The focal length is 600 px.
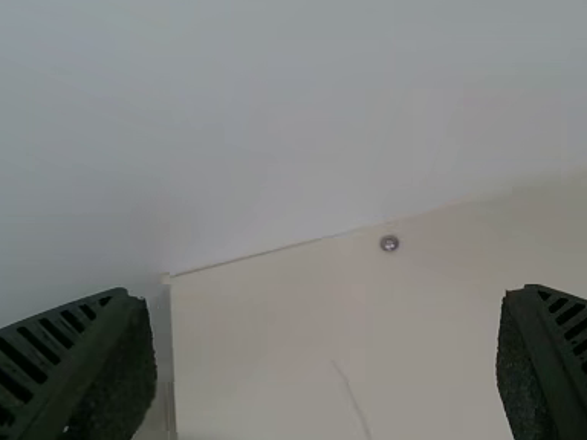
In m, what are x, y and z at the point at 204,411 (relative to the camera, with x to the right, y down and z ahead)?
(-0.059, 0.127, 0.399)

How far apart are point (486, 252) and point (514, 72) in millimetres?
130

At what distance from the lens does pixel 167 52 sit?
0.319 m

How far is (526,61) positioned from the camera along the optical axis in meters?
0.349

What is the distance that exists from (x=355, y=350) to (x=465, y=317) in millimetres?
79

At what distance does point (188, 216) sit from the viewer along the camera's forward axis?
1.365ft

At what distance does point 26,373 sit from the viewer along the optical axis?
0.323 feet

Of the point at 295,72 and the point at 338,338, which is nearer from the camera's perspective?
the point at 295,72

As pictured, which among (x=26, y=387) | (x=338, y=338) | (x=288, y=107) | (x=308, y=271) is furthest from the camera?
(x=308, y=271)

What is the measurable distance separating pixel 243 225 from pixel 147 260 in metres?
0.076

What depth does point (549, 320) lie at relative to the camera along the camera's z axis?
0.101 meters

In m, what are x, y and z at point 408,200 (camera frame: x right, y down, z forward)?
(0.085, -0.014, 0.435)

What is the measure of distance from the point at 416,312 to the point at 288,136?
0.148 m

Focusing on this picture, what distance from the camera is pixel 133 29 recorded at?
0.308 metres

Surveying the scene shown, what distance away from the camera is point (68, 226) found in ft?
1.341

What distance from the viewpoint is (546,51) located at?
34.5 centimetres

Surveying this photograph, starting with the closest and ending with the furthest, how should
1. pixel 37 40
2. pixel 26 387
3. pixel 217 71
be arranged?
pixel 26 387 < pixel 37 40 < pixel 217 71

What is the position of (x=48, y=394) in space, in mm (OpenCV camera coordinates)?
(-36, 26, 90)

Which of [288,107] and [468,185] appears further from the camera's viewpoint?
[468,185]

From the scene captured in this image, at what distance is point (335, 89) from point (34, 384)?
0.283 meters

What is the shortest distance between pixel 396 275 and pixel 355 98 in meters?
0.136

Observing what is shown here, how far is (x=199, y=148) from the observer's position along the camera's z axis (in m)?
0.372

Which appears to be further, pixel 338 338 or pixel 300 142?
pixel 338 338
